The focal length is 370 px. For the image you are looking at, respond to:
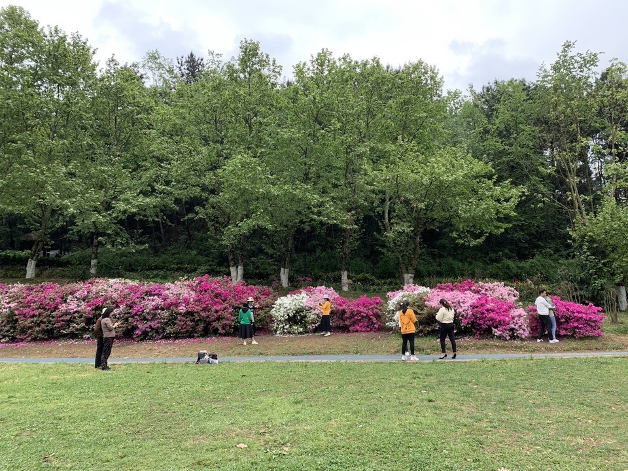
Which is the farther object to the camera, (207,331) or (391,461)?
(207,331)

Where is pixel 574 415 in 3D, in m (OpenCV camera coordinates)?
(3.97, 2.75, 5.66)

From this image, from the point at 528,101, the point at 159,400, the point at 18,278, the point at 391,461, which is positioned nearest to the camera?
the point at 391,461

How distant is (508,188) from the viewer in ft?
61.5

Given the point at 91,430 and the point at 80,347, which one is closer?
the point at 91,430

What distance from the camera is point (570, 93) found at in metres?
22.7

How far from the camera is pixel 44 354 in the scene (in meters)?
12.0

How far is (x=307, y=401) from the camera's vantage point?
645cm

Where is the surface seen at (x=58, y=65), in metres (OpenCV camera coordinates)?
(-14.80, -9.84, 21.48)

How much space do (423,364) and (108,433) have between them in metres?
6.95

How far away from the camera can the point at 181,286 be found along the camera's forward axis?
1520 centimetres

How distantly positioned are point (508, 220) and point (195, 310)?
76.9 ft

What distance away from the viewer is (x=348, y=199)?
2033 centimetres

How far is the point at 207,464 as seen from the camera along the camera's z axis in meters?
4.24

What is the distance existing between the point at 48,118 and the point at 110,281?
1203 centimetres

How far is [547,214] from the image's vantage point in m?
28.2

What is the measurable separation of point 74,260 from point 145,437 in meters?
25.8

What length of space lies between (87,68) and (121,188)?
779 cm

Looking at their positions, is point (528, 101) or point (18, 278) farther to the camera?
point (528, 101)

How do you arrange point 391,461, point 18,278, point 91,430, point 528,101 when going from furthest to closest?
point 528,101 → point 18,278 → point 91,430 → point 391,461

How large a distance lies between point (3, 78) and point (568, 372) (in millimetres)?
27232

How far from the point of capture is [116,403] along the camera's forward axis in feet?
21.3

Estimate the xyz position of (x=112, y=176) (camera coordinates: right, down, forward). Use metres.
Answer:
(-11.88, -3.46, 21.91)
